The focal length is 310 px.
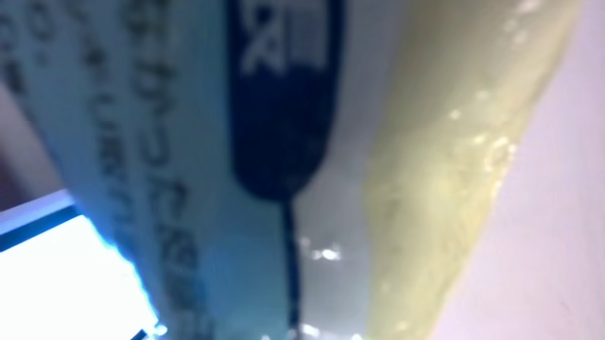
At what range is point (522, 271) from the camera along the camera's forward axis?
20.3 cm

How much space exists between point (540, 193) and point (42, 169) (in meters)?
0.324

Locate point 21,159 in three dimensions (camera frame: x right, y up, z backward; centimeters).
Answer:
(-18.6, 0.6, -20.3)

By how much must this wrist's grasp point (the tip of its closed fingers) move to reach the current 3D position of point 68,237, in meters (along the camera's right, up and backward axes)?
(-0.108, 0.003, -0.047)

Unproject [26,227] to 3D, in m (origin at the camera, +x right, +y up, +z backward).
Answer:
(-0.115, -0.025, -0.128)

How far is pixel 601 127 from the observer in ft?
0.543

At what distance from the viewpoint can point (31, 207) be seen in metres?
0.133

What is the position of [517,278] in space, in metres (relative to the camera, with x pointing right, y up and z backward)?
(0.148, -0.074, -0.206)

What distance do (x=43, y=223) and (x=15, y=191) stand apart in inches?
4.07

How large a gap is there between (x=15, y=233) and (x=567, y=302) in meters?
0.313

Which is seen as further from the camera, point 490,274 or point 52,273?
point 490,274

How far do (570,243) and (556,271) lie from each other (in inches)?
0.87

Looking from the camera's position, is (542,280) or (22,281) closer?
(22,281)

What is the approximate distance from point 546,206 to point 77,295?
25.9cm

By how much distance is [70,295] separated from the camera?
5.36 inches

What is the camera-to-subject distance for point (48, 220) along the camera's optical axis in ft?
0.446

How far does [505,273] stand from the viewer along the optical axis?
0.677ft

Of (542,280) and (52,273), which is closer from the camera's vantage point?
(52,273)

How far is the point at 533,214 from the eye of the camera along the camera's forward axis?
18.9 cm

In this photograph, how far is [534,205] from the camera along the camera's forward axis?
0.612 ft

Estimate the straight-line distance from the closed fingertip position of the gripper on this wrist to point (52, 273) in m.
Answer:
0.115

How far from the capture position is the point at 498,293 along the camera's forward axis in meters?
0.212

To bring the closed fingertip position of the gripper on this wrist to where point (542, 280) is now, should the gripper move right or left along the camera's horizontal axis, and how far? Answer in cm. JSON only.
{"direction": "right", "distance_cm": 16.2}
